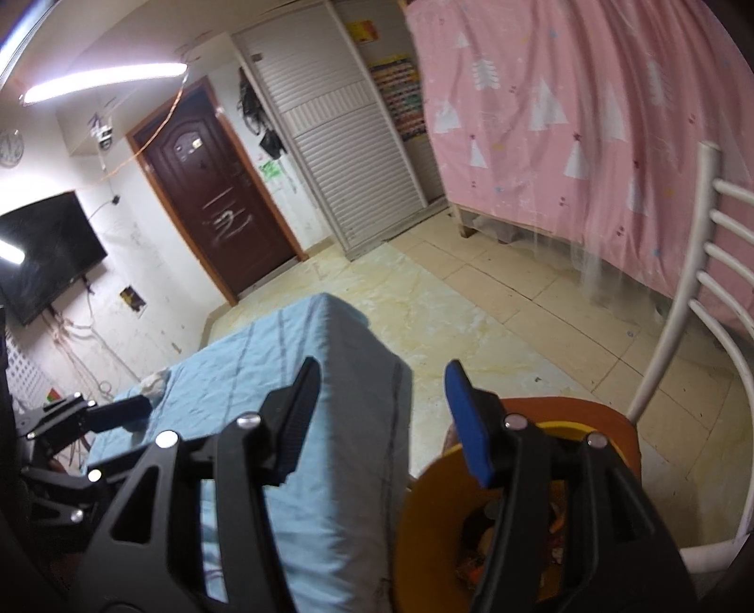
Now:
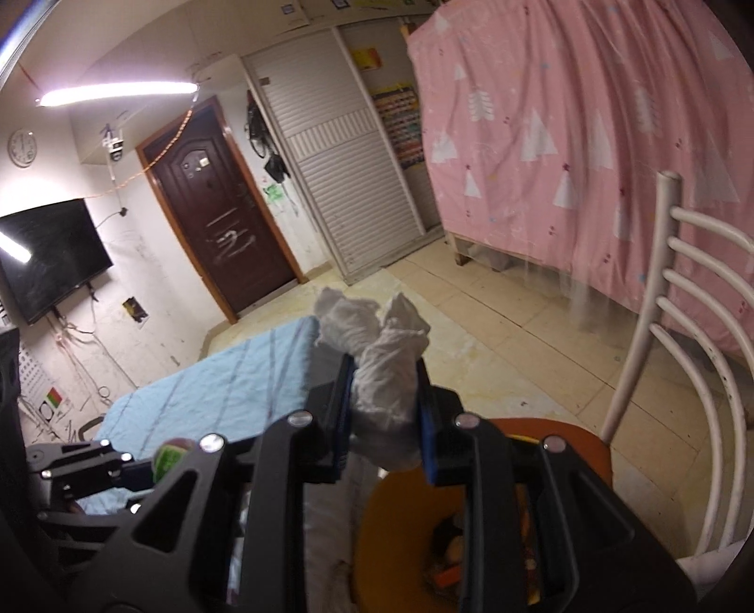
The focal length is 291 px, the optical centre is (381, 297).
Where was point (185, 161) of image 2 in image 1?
[178, 143]
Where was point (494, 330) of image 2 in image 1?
[503, 304]
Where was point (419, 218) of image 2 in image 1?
[421, 190]
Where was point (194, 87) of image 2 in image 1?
[184, 68]
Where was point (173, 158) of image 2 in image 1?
[165, 141]
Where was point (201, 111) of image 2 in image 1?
[192, 92]
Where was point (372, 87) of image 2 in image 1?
[369, 59]
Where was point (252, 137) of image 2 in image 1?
[246, 114]
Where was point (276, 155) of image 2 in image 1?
[272, 131]
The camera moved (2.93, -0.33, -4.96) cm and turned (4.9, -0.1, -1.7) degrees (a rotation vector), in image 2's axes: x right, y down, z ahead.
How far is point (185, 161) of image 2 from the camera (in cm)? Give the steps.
In image 1: (178, 143)
Lens distortion: too large to triangulate
Depth by eye ≈ 201.3 cm
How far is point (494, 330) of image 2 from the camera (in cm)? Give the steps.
In image 1: (503, 304)
Lens distortion: too large to triangulate
Depth by eye ≈ 128.1 cm
